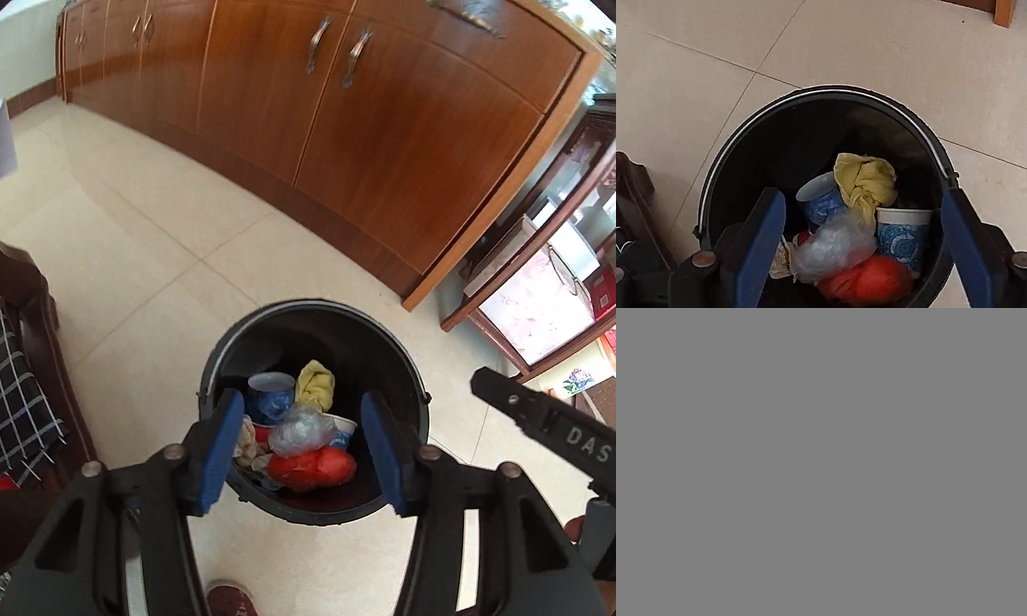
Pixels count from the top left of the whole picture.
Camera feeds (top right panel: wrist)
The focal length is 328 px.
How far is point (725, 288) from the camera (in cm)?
6.5
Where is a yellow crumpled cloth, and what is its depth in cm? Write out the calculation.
Pixel: (865, 181)
Endpoints: (843, 200), (885, 159)
Size in the image = √((885 − 843)² + (200 − 159)²) = 59 px
Real size ≈ 7.1 cm
Depth = focal length × real size / size in the image = 328 × 7.1 / 59 = 39.5 cm
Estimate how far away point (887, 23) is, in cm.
63.8
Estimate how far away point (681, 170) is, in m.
0.624
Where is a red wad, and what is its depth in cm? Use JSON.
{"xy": [866, 281], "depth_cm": 30.9}
